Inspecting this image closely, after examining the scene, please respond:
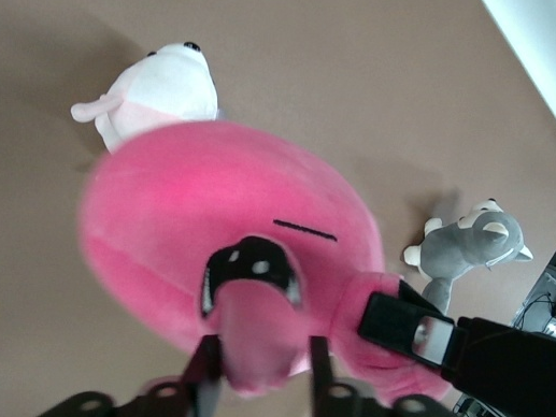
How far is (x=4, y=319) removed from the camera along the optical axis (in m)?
0.52

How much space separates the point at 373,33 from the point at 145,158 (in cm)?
53.1

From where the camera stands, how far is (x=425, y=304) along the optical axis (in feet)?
0.75

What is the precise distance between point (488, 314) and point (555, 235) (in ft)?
0.98

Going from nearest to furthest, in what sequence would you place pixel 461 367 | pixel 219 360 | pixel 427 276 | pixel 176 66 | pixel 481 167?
pixel 219 360
pixel 461 367
pixel 176 66
pixel 427 276
pixel 481 167

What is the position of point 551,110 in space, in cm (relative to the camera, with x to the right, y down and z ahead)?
(59.5, -21.4, 88.8)

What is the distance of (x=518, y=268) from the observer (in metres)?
0.99

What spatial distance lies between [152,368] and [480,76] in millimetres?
761

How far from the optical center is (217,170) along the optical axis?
208 mm

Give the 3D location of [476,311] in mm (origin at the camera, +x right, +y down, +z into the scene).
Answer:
(471, 243, 963)

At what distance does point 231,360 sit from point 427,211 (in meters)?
0.73

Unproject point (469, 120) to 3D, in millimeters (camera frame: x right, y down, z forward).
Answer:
(366, -167, 787)

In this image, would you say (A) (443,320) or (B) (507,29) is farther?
(B) (507,29)

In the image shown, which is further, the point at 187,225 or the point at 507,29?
the point at 507,29

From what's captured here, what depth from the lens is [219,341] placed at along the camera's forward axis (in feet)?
0.52

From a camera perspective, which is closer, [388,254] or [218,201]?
[218,201]

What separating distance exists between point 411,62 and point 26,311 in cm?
67.2

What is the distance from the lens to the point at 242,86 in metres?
0.57

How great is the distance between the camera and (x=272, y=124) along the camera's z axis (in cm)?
60.5

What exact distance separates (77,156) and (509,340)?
484 mm

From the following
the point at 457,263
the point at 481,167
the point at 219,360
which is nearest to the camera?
the point at 219,360

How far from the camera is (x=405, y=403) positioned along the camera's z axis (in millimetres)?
109

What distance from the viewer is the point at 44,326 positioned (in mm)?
547
